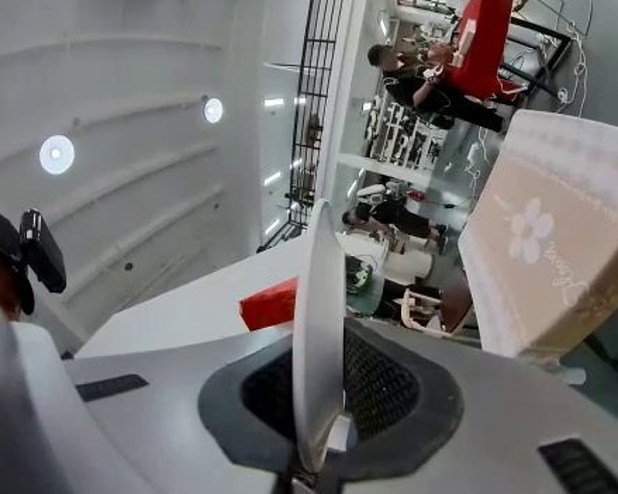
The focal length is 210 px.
As seen in the photo, which lies farther from the camera: the point at (x=476, y=65) or the point at (x=211, y=287)?
1) the point at (x=211, y=287) 2) the point at (x=476, y=65)
Answer:
1) the point at (x=211, y=287)
What's farther from the viewpoint: the point at (x=240, y=130) or the point at (x=463, y=125)?
1) the point at (x=463, y=125) 2) the point at (x=240, y=130)
Answer:
2) the point at (x=240, y=130)
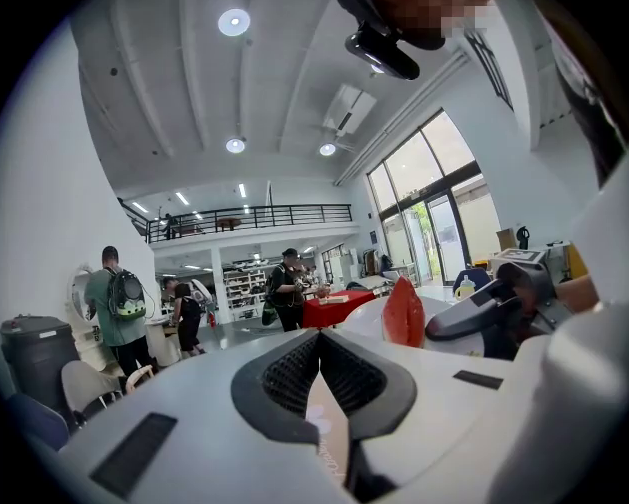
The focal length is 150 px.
As seen in the photo, which lies farther from the camera: the point at (x=444, y=230) or the point at (x=289, y=222)?
1) the point at (x=289, y=222) 2) the point at (x=444, y=230)
Answer:
1) the point at (x=289, y=222)
What's farther from the viewpoint: the point at (x=350, y=121) or the point at (x=175, y=273)?
1) the point at (x=175, y=273) 2) the point at (x=350, y=121)
Answer:
1) the point at (x=175, y=273)
